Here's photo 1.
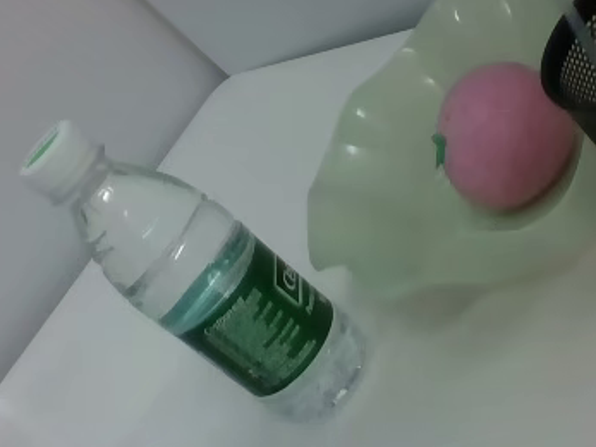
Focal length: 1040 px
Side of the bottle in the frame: left.
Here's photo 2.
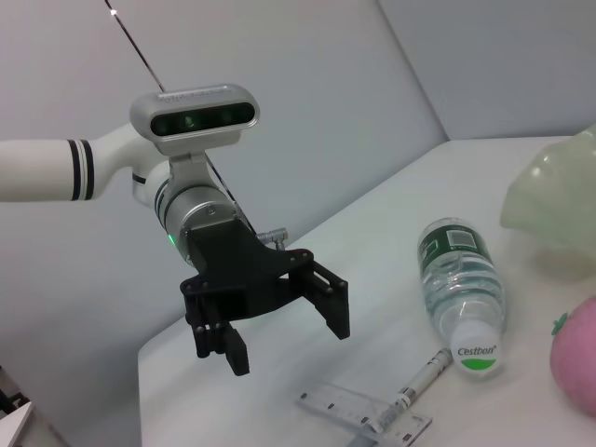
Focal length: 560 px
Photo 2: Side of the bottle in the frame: right.
